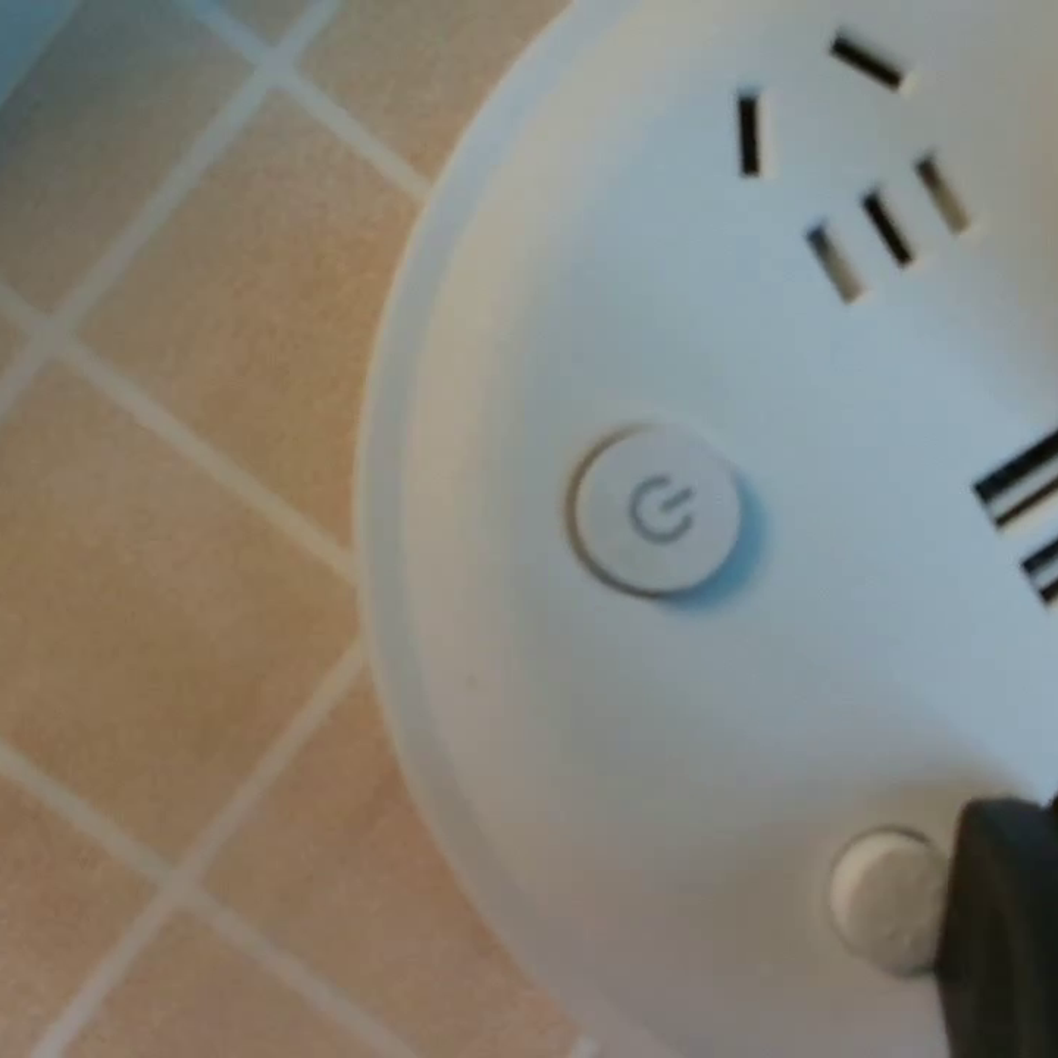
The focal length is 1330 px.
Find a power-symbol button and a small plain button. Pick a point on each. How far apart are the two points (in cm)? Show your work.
Power-symbol button: pixel (657, 512), depth ~ 11.4 cm
Small plain button: pixel (886, 898), depth ~ 11.6 cm
Offset across the image ~ 3.9 cm
Depth offset = 11.6 - 11.4 = 0.2 cm
Straight-line distance = sqrt(offset across the image**2 + depth offset**2) = sqrt(3.9**2 + 0.2**2) = 3.9 cm
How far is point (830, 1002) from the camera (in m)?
0.117
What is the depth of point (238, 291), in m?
0.139
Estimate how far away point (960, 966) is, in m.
0.104
